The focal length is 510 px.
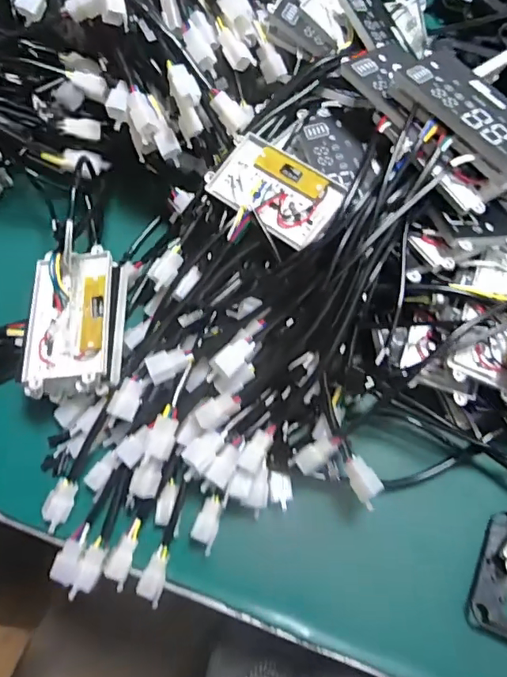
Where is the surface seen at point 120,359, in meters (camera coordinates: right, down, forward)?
(-0.107, 0.018, 0.418)

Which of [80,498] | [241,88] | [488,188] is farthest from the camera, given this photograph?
[241,88]

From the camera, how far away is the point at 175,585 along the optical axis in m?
0.381

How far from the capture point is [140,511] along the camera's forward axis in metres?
0.393

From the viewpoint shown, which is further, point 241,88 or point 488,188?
point 241,88

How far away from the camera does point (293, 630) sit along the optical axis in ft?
1.204

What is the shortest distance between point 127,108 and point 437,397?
0.350 m

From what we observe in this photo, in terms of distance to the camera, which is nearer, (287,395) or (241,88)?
(287,395)

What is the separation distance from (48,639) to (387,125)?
123.6cm

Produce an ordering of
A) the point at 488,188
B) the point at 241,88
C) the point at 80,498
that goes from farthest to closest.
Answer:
the point at 241,88, the point at 80,498, the point at 488,188

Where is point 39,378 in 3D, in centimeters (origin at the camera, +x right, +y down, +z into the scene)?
(-15.7, 3.1, 38.5)

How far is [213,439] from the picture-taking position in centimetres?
37.3

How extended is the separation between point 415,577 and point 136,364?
0.907 feet

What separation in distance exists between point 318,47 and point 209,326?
270 millimetres

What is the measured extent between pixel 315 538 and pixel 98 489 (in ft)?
0.570

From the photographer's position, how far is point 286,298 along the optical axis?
37.9cm

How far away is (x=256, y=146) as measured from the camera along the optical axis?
1.408ft

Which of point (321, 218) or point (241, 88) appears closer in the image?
point (321, 218)

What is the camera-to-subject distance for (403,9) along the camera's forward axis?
50.9 cm

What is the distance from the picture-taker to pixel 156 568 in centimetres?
37.2

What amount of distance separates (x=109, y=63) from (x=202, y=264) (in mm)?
185

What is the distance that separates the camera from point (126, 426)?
16.32 inches

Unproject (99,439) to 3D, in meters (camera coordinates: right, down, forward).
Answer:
(-0.123, 0.082, 0.412)
